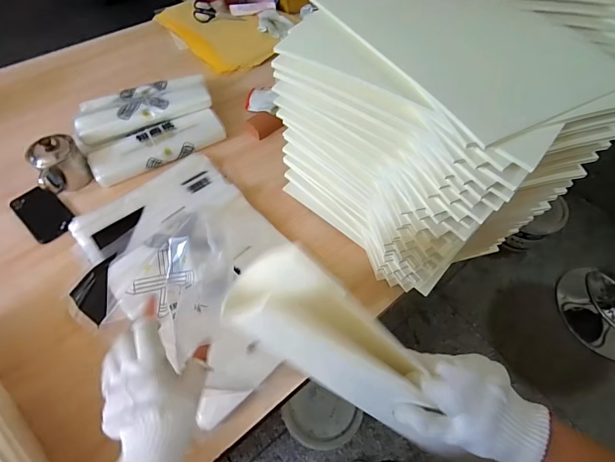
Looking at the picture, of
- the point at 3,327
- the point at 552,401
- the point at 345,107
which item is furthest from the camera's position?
the point at 552,401

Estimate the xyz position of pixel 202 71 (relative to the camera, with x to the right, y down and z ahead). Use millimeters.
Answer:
(-297, -455, 968)

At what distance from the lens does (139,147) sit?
30.78 inches

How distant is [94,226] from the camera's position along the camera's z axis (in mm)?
692

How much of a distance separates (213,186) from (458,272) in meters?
1.14

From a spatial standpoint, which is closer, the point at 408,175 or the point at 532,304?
the point at 408,175

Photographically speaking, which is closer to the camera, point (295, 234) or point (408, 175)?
point (408, 175)

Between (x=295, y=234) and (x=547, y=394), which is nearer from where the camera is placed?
(x=295, y=234)

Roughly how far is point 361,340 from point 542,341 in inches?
53.27

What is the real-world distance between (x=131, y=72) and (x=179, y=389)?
3.010 ft

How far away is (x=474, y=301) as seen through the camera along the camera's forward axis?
57.07 inches

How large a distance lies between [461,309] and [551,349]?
1.135 ft

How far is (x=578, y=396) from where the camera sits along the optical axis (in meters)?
1.26

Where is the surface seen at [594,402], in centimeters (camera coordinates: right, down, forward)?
(101.3, 59.8, 123.5)

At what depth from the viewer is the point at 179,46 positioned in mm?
1024

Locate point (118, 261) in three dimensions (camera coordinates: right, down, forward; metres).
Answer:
(-0.335, 0.051, 0.637)

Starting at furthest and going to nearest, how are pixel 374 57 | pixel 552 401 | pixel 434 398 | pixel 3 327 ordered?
pixel 552 401, pixel 3 327, pixel 374 57, pixel 434 398

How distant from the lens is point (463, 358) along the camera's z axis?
369mm

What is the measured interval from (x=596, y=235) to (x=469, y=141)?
1.57m

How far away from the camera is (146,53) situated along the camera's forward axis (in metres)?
1.00

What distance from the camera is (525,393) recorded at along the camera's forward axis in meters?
1.37

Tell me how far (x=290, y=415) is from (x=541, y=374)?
0.98 metres

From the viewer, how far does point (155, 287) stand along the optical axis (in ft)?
2.03
